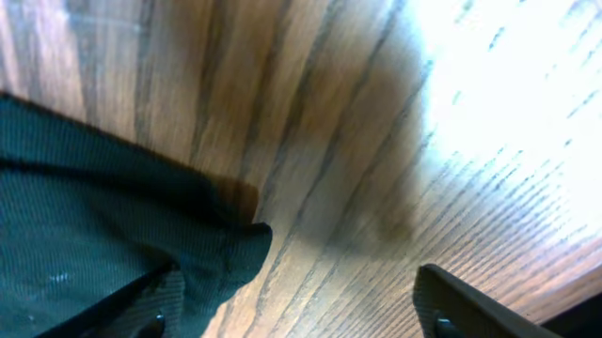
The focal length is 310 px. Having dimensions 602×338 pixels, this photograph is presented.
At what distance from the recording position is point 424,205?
89 millimetres

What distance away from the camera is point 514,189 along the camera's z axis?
0.284 feet

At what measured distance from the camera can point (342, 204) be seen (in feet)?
0.284

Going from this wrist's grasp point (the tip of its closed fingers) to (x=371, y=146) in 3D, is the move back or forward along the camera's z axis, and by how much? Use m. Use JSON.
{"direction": "back", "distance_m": 0.020}

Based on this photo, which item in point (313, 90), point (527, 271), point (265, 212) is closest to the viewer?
point (313, 90)

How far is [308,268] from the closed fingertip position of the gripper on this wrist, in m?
0.012

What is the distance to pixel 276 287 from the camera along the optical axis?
11.3 cm

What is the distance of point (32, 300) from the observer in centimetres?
9.7

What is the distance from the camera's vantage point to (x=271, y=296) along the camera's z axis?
11.7cm

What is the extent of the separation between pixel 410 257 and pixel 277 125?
2.72 inches

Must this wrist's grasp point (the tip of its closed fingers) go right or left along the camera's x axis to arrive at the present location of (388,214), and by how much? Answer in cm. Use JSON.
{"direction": "right", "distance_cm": 2.7}

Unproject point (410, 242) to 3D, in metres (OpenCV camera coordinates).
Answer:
(0.037, 0.025, 0.099)

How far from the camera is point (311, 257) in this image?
0.102 m

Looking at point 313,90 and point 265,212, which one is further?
point 265,212

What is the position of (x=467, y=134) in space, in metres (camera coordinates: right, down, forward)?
(0.041, -0.008, 0.074)

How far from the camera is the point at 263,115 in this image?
0.068 metres

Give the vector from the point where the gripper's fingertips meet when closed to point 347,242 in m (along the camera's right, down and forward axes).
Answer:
(0.016, -0.011, 0.003)

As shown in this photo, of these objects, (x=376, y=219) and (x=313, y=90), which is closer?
(x=313, y=90)

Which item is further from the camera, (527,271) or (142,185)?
(527,271)

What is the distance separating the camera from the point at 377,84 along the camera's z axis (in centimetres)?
6.5

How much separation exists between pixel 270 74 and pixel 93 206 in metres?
0.056

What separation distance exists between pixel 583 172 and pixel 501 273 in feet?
0.165

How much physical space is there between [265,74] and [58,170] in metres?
0.054

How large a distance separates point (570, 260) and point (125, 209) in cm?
15.0

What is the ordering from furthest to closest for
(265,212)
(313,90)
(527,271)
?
(527,271), (265,212), (313,90)

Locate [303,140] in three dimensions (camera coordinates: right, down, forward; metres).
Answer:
(0.001, -0.007, 0.072)

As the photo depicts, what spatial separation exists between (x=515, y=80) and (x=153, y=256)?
0.103 m
